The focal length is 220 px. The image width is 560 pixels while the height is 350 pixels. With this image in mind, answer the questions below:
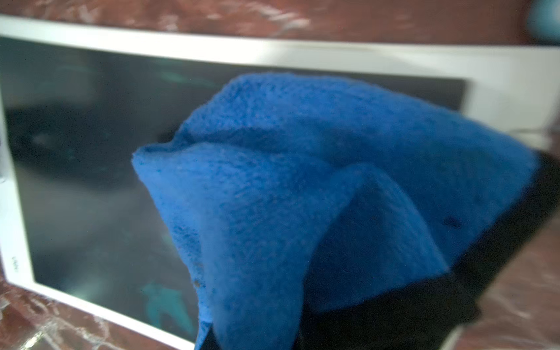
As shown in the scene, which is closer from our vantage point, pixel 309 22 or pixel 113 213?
pixel 309 22

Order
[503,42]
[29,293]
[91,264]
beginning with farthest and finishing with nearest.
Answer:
[29,293], [91,264], [503,42]

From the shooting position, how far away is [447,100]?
7.7 cm

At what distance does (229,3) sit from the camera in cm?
8.0

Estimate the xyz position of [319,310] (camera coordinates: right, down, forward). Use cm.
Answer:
(1.3, 4.4, 8.0)

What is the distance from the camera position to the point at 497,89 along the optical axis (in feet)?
0.243

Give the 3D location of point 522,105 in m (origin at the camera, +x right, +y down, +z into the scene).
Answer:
(0.074, -0.020, 0.075)

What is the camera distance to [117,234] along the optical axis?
0.377ft

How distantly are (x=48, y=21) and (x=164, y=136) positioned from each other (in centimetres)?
7.6

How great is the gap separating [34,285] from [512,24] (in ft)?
0.899

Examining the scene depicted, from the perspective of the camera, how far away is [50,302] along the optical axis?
0.144 meters

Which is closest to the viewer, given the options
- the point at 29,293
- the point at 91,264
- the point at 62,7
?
the point at 62,7

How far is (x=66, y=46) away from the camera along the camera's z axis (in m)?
0.095

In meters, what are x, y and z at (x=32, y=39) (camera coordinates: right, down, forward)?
(-0.121, -0.061, 0.097)

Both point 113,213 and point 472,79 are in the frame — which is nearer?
point 472,79

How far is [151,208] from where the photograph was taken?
0.351ft

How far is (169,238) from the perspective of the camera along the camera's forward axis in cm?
10.8

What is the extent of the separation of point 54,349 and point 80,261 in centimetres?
9.5

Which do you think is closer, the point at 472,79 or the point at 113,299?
the point at 472,79

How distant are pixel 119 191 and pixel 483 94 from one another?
153 mm

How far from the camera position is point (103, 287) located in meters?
0.128

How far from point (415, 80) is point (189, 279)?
12.6 cm

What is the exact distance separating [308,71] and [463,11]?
0.047 meters
